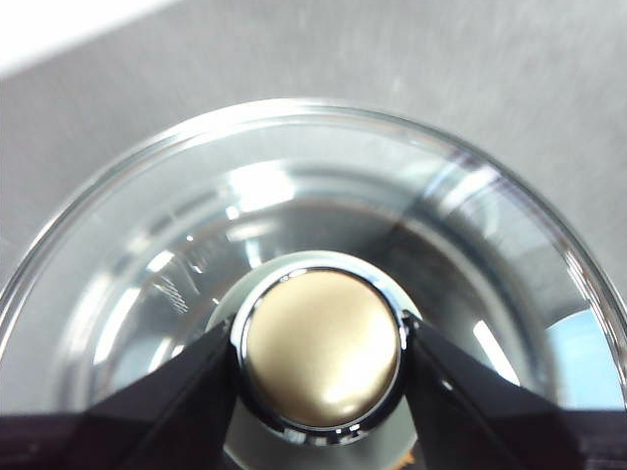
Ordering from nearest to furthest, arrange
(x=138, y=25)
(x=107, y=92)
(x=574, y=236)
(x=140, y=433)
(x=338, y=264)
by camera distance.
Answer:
(x=140, y=433) → (x=338, y=264) → (x=574, y=236) → (x=107, y=92) → (x=138, y=25)

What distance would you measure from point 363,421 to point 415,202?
0.329 ft

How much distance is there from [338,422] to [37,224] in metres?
0.415

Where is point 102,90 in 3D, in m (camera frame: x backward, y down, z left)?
(-0.488, -0.154, 0.225)

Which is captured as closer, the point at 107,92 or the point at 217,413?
the point at 217,413

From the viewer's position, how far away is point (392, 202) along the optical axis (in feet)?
0.591

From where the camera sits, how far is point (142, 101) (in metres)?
0.481

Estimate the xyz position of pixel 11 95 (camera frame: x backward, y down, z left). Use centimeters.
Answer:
(-49.1, -15.0, 32.5)

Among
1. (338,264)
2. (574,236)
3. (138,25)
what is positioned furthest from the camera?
(138,25)

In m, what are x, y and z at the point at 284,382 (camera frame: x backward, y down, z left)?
(-0.100, 0.032, 0.006)

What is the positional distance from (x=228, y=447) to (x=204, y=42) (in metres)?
0.504

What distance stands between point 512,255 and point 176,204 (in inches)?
5.11

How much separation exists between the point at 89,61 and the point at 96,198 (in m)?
0.425

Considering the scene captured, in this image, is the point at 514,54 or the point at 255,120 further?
the point at 514,54

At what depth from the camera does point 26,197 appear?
43.1 centimetres

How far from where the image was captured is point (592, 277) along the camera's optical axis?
154 millimetres

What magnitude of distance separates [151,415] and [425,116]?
1.491ft

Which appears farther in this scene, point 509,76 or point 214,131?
point 509,76

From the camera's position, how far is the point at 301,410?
0.320 ft

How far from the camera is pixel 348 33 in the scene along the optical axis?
21.20 inches

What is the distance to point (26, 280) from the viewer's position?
148mm

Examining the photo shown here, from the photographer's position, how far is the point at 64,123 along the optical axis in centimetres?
46.7

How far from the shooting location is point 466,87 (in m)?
0.498
